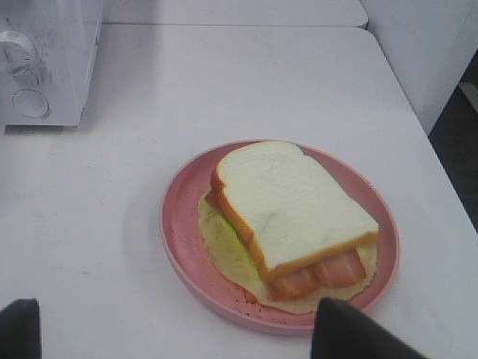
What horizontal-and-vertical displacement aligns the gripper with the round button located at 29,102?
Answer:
left: 145 mm, then up: 1 mm
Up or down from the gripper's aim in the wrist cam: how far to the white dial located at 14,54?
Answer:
up: 49 mm
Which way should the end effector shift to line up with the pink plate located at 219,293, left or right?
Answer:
right
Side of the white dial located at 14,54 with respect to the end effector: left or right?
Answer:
left
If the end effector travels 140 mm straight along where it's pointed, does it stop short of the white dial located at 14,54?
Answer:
yes
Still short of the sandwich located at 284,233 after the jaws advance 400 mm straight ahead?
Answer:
no
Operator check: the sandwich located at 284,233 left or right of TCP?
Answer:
right
